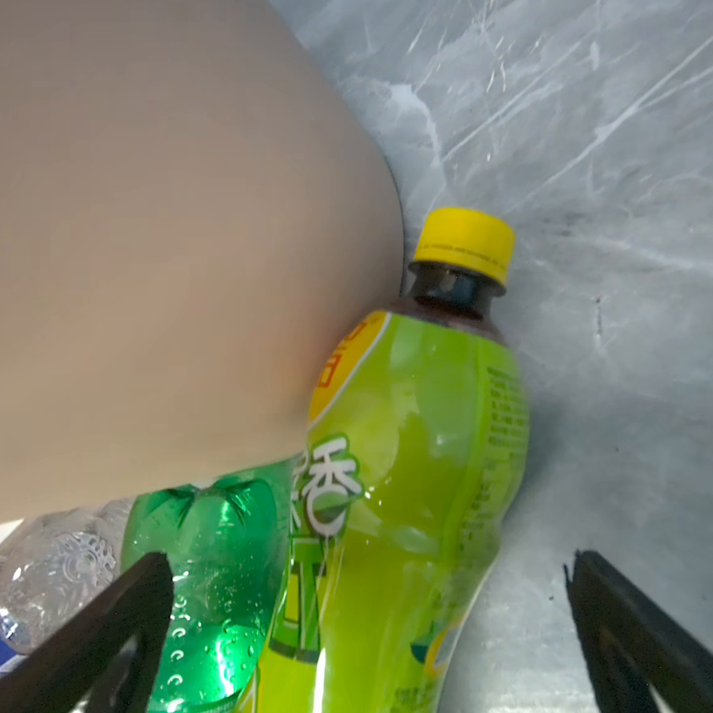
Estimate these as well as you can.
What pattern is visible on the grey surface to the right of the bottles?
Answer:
The grey surface has a marble-like pattern of pale, irregular veins.
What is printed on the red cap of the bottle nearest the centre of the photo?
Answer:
The cap of that bottle is yellow rather than red, and it bears a line of small, dark print that is not clearly legible.
How far ahead of the fingertips is the yellow-green bottle located at (x=405, y=466), measured along the gripper's pointing direction, in millimetres? Answer in JSON.
Answer:
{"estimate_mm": 19}
In order to align with the yellow-green bottle located at (x=405, y=466), should the arm translate left or right? Answer in JSON.
Answer:
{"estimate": "right"}
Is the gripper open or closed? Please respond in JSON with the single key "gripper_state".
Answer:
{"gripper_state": "open"}
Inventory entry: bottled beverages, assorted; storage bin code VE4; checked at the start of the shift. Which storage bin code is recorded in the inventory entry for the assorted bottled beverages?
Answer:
The recorded storage bin code is VE4.
